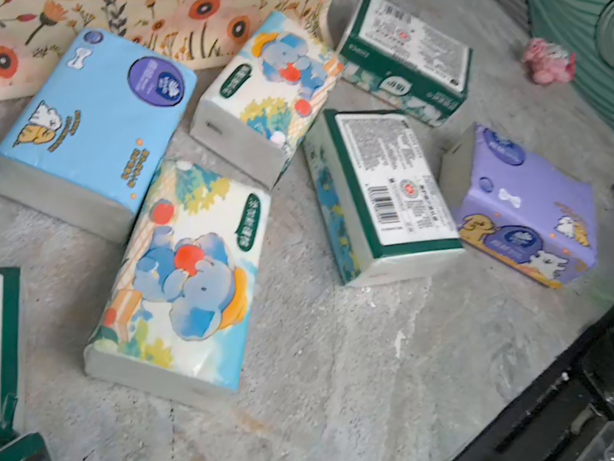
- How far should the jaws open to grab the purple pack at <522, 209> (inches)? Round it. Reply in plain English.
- Approximately 4 inches.
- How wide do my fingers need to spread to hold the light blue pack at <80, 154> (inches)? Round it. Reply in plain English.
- 4 inches or so.
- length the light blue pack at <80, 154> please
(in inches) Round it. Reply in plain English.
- 6 inches end to end.
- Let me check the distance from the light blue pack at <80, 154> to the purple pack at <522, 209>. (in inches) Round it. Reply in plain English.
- It's about 15 inches.
